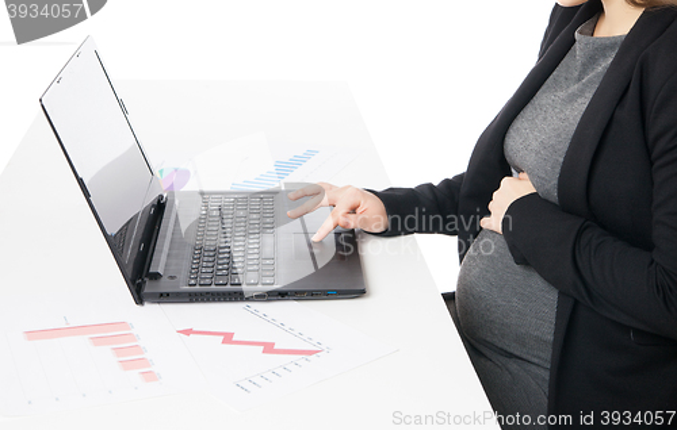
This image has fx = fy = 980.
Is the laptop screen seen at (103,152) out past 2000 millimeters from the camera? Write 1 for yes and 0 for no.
0
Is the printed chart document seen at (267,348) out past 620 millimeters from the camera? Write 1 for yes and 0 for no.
1
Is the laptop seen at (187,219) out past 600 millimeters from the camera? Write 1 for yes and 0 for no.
1
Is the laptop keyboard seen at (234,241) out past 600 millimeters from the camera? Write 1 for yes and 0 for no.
1
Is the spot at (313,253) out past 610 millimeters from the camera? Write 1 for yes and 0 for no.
1
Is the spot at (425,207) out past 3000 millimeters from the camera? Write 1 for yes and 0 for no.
0
